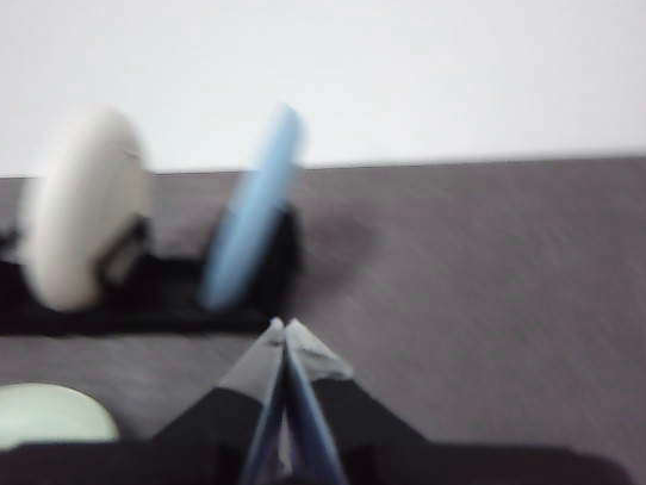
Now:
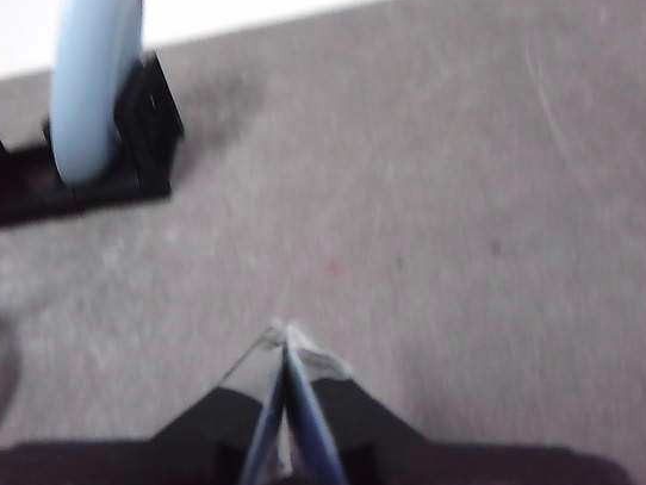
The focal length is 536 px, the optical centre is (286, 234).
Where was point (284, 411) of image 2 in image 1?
on the gripper
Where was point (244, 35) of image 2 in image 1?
[362, 171]
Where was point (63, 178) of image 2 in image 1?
[200, 306]
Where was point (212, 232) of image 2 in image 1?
hidden
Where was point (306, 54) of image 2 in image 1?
[419, 204]
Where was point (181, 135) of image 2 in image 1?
[298, 272]
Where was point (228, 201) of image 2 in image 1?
[335, 351]
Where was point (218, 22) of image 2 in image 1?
[340, 154]
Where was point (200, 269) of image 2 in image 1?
hidden
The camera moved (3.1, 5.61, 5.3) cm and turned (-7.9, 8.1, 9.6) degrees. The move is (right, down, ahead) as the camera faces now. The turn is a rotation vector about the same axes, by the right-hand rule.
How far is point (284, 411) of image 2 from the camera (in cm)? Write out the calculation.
Same point in image 1: it moves with the camera, so can't triangulate
Depth by eye ≈ 12.4 cm
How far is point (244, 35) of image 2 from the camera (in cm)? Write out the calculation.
Same point in image 1: (362, 171)
Lens distortion: small
Corrected for the turn = (362, 171) rotated by (7.9, -8.1, -9.6) degrees = (269, 90)
Shift in y = 90 - 35 = 55 px
Pixels from centre = 90 - 234 = -144 px
Depth = (focal length * move down - pixels from centre * move ahead) / shift = (536 * 5.61 - (-144) * 5.3) / 55 = (3006.96 - (-763.2)) / 55 = 3770.16 / 55 = 68.5 cm
